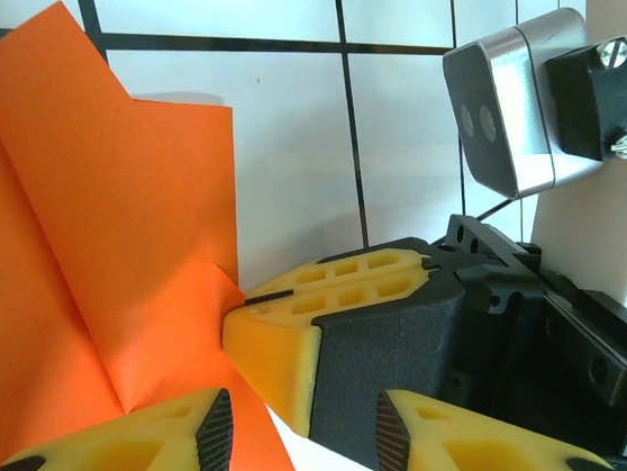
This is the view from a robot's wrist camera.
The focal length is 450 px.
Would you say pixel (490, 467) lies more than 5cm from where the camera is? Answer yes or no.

yes

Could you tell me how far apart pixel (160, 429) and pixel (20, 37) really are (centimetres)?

~8.6cm

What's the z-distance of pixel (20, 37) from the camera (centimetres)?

~9.3cm

